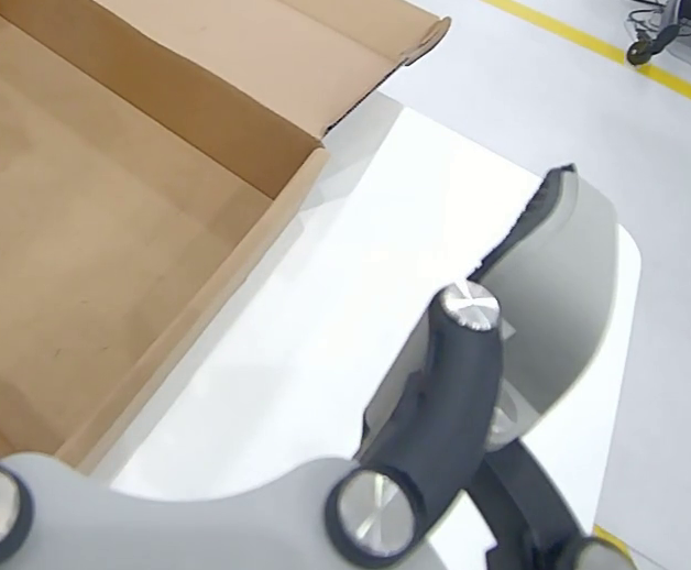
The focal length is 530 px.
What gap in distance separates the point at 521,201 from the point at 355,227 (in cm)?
13.7

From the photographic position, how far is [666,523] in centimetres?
107.4

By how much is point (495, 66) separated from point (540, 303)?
166.2 cm

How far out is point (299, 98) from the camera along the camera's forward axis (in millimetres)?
324

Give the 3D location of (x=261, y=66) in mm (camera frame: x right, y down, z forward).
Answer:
(-54, -143, 331)

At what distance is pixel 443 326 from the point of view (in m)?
0.09

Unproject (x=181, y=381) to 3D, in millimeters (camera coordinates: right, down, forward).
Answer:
(-87, 52, 284)

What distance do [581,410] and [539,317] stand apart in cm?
28.5

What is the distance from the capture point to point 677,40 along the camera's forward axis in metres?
2.00

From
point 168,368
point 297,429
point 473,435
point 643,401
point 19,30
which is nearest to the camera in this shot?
point 473,435

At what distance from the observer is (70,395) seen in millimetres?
261

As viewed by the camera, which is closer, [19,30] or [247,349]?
[247,349]

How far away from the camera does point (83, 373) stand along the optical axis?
0.878 ft

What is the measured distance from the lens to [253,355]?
30.5cm

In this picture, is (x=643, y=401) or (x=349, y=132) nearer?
(x=349, y=132)

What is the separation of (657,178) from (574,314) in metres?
1.68

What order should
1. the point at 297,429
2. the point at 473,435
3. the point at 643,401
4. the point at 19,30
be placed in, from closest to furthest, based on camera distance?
the point at 473,435
the point at 297,429
the point at 19,30
the point at 643,401

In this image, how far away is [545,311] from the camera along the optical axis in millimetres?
97

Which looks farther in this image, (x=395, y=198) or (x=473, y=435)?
(x=395, y=198)

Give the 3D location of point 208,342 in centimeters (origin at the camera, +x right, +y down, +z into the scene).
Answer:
(-7.6, 3.3, 29.8)

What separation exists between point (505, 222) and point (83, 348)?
0.30 metres

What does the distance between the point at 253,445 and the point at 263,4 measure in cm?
35.4

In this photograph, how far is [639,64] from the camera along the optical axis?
181.0 centimetres
